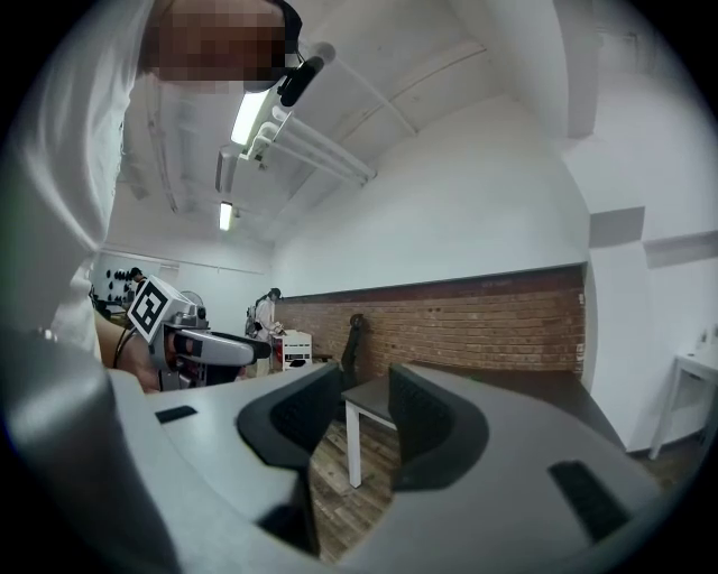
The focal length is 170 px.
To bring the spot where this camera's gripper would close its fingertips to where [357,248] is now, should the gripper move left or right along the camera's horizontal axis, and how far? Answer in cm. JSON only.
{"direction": "left", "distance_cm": 6.9}

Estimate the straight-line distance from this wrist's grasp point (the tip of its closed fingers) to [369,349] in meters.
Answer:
1.824

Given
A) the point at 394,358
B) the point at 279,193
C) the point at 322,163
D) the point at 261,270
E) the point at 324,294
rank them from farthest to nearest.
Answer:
the point at 261,270 > the point at 279,193 > the point at 324,294 > the point at 322,163 > the point at 394,358

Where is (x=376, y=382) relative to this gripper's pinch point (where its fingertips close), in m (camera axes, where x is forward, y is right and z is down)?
(0.848, 0.084, 0.566)

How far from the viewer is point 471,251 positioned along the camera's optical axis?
1.056 metres

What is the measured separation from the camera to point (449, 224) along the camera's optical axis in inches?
46.82

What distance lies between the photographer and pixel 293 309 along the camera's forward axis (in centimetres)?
341.4

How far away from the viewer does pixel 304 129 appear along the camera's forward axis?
1236 millimetres

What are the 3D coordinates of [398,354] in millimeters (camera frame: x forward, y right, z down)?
(1526, 333, 690)

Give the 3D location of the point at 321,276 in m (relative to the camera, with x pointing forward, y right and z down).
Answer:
(2.430, -0.620, -0.092)

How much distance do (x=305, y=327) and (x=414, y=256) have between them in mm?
2376

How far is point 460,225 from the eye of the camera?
1.124 meters

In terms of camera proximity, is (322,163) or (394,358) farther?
(322,163)

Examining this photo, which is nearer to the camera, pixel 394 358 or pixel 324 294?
pixel 394 358

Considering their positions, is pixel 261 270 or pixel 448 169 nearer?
pixel 448 169

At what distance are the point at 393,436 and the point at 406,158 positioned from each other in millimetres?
2740

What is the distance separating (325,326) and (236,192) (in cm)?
242.2

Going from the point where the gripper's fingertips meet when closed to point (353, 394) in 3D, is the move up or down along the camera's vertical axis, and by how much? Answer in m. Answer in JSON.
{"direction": "down", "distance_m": 0.553}

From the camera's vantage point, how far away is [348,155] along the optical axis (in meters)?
1.595

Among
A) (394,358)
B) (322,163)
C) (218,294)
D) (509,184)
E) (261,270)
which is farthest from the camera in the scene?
(261,270)

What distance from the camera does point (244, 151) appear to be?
141.0cm

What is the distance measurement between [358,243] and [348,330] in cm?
107.4

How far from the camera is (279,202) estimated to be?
2.860 m

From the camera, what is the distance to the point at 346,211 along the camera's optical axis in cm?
219.1

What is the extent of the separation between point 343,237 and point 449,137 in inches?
63.82

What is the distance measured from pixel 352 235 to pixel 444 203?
1122mm

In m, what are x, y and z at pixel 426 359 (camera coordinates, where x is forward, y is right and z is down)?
(1.323, 0.536, 0.655)
